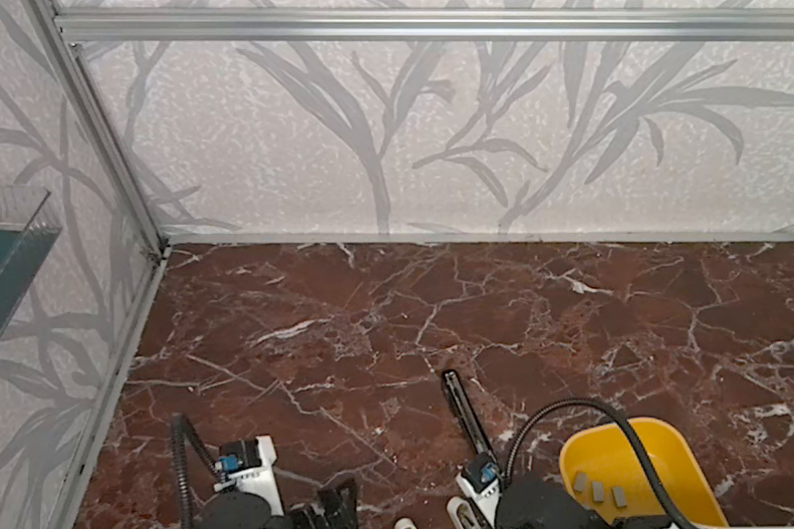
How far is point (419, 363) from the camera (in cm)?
108.4
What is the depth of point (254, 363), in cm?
108.4
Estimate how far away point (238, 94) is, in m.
1.07
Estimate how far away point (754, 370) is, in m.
1.08
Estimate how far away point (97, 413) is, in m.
1.08
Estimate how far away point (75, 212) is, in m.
1.06
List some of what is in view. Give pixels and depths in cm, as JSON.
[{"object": "black stapler", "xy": [458, 398], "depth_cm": 101.7}, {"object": "aluminium frame crossbar", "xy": [73, 24], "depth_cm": 95.1}]
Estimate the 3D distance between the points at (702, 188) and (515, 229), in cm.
31.5
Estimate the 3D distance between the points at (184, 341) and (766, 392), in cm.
85.9
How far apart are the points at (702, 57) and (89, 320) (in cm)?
96.8
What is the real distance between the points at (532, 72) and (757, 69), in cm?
32.0
